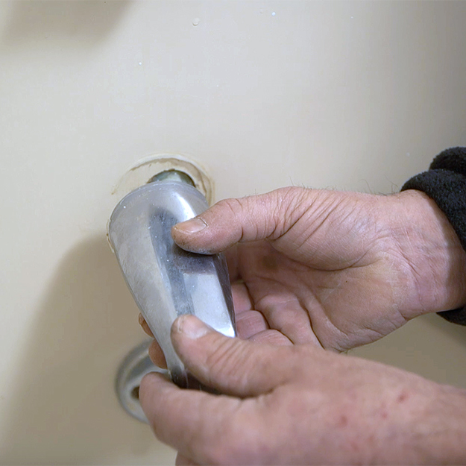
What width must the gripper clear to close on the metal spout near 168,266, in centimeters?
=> 6 centimeters
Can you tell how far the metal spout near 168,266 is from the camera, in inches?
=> 15 inches
